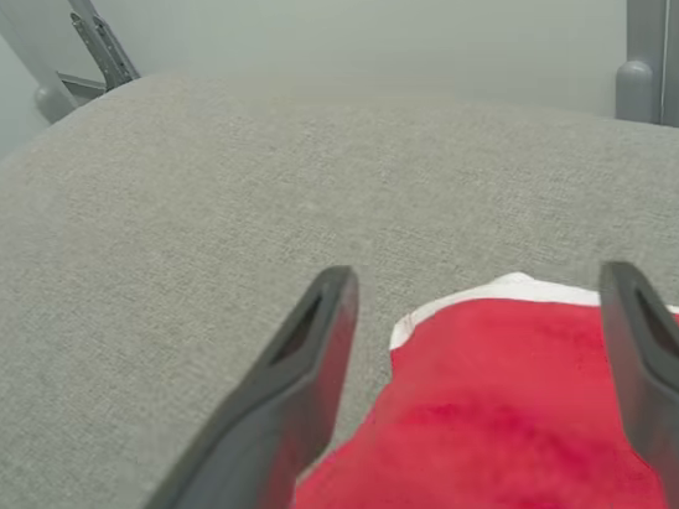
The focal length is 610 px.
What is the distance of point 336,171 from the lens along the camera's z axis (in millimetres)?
382

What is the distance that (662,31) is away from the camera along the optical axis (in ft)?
1.79

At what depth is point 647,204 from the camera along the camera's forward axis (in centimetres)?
29.1

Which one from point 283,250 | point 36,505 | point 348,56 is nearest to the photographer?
point 36,505

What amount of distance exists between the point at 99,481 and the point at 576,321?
0.20 metres

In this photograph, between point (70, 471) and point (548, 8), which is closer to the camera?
point (70, 471)

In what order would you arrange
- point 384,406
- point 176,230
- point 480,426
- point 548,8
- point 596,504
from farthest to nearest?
point 548,8 → point 176,230 → point 384,406 → point 480,426 → point 596,504

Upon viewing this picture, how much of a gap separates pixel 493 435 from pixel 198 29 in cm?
101.6

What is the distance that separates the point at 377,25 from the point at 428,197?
0.52m

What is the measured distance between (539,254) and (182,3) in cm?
92.1

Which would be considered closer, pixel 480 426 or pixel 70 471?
pixel 480 426

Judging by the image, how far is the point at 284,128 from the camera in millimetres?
441

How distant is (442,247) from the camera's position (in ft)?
1.00

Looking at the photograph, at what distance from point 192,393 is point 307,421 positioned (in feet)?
0.71

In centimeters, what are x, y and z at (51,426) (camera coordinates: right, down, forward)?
(-12.8, 7.8, 30.2)

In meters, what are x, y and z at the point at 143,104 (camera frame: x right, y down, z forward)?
(-0.159, -0.124, 0.535)

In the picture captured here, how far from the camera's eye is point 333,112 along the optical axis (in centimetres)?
44.2

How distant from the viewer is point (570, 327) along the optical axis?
189 mm

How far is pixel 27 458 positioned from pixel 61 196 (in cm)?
21.4

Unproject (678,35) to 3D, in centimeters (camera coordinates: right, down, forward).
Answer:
(32.6, -21.4, 53.8)

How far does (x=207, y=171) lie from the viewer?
422 millimetres

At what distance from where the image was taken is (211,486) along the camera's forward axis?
7.0cm
